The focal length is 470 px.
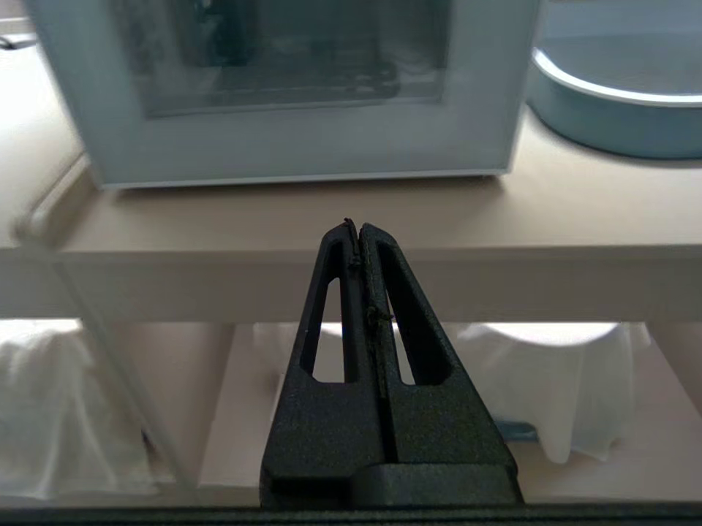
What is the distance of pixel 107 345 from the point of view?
49.6 cm

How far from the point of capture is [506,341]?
0.631m

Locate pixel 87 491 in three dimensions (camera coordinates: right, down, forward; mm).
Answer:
(-426, 370, 732)

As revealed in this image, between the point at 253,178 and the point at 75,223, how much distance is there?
0.167 meters

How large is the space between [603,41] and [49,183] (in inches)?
29.09

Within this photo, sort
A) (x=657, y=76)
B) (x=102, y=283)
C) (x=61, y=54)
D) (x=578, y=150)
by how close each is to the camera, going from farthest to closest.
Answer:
(x=657, y=76) > (x=578, y=150) > (x=102, y=283) > (x=61, y=54)

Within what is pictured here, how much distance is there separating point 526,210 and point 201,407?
1.931 ft

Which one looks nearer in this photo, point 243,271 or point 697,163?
point 243,271

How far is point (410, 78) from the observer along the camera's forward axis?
377mm

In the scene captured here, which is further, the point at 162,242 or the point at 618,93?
the point at 618,93

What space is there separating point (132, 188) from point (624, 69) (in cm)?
61.9

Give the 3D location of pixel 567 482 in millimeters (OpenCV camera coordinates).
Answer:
(328, 335, 739)

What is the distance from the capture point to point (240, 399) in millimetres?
838

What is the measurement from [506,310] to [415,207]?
5.00 inches

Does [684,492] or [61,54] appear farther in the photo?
[684,492]

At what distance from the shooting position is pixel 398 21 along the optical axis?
1.149ft

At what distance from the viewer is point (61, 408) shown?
0.701m

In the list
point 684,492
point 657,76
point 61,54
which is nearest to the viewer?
point 61,54

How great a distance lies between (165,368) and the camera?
24.43 inches

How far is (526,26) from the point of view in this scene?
0.353 m

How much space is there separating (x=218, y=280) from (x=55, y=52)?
8.68 inches

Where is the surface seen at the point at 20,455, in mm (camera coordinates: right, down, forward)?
(-542, 316, 734)

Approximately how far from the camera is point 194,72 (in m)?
0.368
